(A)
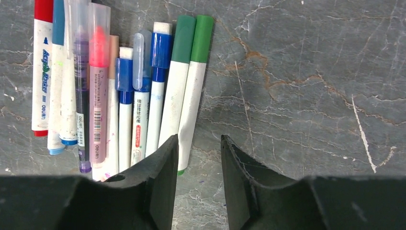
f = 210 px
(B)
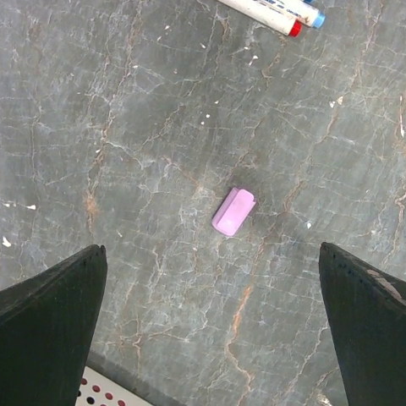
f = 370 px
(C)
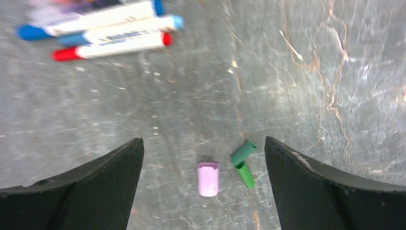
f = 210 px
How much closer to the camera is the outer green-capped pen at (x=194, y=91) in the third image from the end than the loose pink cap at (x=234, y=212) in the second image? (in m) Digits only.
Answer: 0.161
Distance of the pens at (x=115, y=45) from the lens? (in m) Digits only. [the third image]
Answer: 0.193
